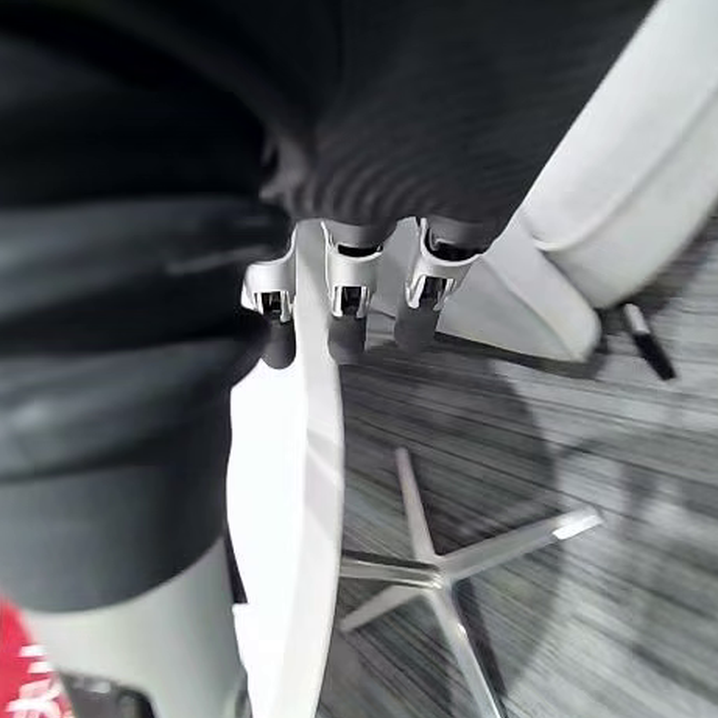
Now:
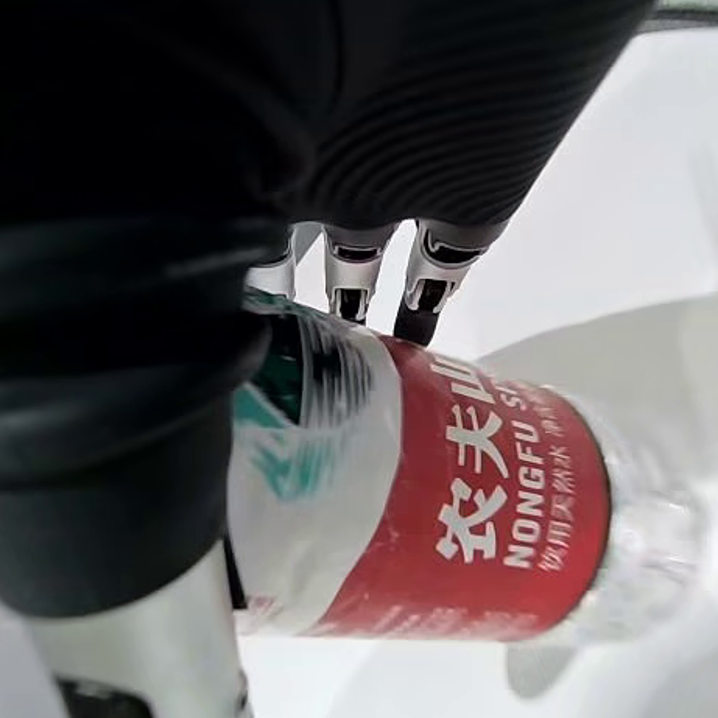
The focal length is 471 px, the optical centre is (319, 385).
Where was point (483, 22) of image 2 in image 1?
on the gripper
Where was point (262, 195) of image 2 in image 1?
on the gripper
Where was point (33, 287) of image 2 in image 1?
on the gripper
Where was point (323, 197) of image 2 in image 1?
on the gripper
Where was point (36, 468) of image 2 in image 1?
on the gripper
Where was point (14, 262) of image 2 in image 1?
on the gripper
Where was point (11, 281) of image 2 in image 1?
on the gripper
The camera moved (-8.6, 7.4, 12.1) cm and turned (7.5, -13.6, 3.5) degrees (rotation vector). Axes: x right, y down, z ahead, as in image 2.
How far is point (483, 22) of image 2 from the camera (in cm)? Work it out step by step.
Match in image 1: it moves with the camera, so can't triangulate
Depth ≈ 4.3 cm
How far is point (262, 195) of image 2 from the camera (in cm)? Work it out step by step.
Match in image 1: it moves with the camera, so can't triangulate
Depth ≈ 5.3 cm
